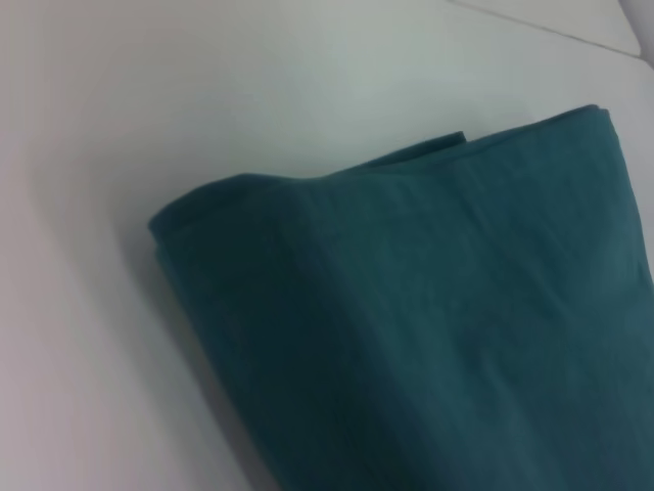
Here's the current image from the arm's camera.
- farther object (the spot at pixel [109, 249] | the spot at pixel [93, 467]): the spot at pixel [109, 249]
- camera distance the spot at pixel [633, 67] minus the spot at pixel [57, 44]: 0.403 m
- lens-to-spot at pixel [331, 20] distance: 0.332 m
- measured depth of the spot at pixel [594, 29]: 0.597 m
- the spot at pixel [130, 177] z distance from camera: 0.218 m
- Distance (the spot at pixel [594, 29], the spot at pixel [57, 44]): 0.533 m
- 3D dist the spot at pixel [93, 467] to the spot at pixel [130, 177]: 0.096 m
